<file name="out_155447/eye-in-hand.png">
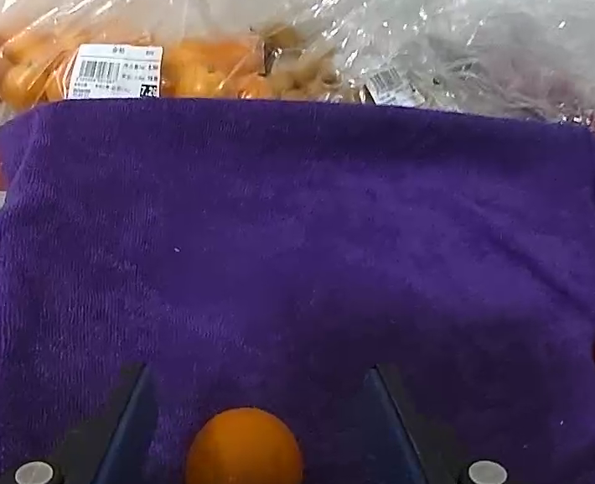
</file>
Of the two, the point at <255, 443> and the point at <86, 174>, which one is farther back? the point at <86, 174>
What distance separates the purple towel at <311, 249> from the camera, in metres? 0.219 m
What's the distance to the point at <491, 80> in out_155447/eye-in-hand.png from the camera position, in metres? 0.294 m
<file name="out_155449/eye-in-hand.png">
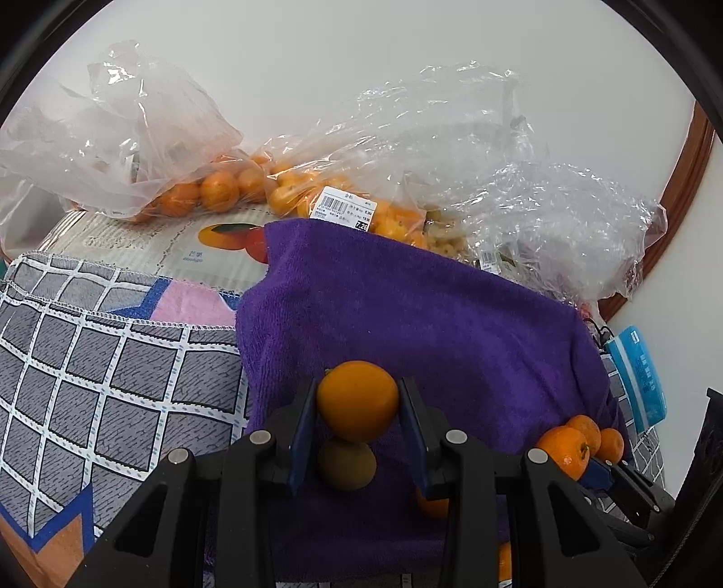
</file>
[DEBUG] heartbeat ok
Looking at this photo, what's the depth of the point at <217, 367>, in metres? 0.135 m
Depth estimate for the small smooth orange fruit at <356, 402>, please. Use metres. 0.100 m
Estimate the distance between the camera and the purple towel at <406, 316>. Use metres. 0.206 m
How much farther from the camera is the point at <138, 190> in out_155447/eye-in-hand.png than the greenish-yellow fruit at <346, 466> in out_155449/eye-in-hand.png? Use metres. 0.105 m
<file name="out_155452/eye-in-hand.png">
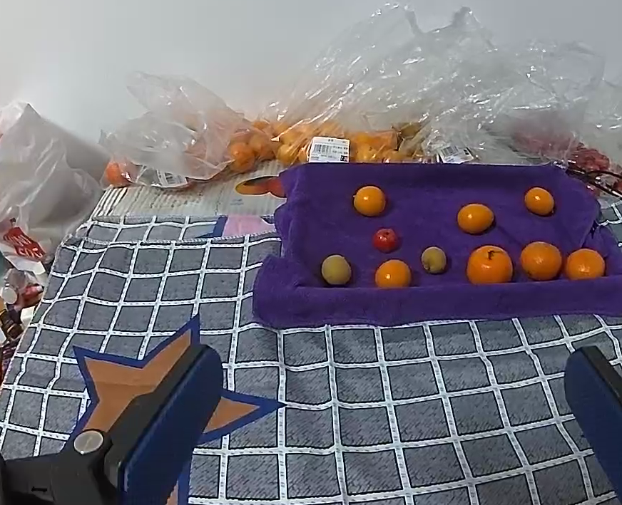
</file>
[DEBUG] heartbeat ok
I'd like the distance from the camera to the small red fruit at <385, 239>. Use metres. 0.431 m
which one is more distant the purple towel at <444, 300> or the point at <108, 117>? the point at <108, 117>
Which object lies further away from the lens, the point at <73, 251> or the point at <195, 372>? the point at <73, 251>
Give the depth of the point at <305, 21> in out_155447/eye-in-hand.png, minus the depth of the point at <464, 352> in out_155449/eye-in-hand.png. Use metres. 0.092 m
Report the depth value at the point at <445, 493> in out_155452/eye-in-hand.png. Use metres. 0.251 m
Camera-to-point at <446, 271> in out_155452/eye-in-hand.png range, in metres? 0.414 m
